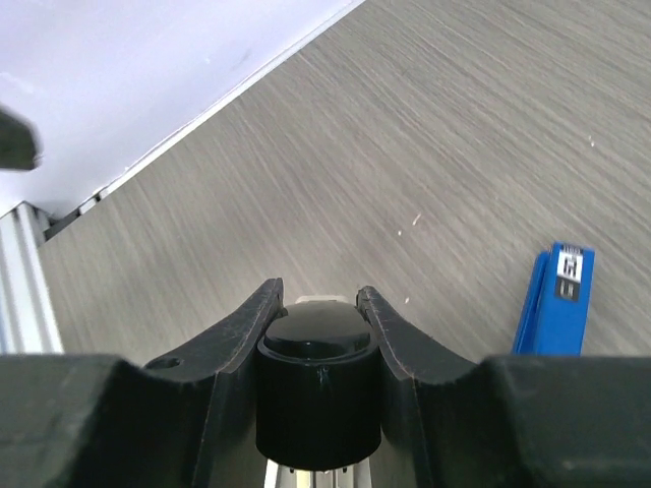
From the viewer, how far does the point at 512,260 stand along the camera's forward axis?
289mm

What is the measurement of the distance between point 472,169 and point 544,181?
5.4cm

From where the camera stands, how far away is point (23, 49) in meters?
0.362

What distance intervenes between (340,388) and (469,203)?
10.28 inches

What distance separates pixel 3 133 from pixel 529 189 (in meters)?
0.313

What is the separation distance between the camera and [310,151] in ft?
1.238

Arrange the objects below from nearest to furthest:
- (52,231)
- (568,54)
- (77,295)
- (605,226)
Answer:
(605,226) < (568,54) < (77,295) < (52,231)

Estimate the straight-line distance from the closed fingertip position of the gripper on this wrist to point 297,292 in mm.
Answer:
182

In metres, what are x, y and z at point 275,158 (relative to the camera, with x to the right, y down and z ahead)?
(-0.050, -0.083, 0.388)

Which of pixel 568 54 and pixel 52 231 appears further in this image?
pixel 52 231

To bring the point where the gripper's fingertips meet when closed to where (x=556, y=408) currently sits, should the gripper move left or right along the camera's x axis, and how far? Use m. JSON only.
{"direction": "right", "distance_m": 0.021}

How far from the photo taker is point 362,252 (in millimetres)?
325

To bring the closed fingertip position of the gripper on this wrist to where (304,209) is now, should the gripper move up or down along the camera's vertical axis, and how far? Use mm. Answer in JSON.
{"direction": "up", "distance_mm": 48}

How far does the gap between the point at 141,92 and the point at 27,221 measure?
0.664 ft

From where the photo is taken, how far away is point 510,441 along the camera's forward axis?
3.3cm

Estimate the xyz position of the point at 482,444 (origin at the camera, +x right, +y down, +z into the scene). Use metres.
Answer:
(0.015, 0.020, 0.039)

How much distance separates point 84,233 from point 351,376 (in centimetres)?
43.5

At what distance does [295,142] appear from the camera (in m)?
0.387

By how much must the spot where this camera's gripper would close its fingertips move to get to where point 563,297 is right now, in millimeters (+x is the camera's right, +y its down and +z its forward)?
(142, 14, 84)

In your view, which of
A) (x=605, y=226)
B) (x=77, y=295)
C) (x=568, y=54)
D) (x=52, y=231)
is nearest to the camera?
(x=605, y=226)

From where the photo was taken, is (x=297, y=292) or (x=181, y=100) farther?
(x=181, y=100)

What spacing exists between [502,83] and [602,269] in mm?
177

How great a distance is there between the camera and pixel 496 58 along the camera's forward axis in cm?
35.5

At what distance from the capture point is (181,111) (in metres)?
0.483

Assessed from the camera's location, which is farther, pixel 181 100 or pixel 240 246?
pixel 181 100

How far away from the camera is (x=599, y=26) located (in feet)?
1.104

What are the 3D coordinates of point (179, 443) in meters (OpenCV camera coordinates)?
(-0.019, 0.026, 0.052)
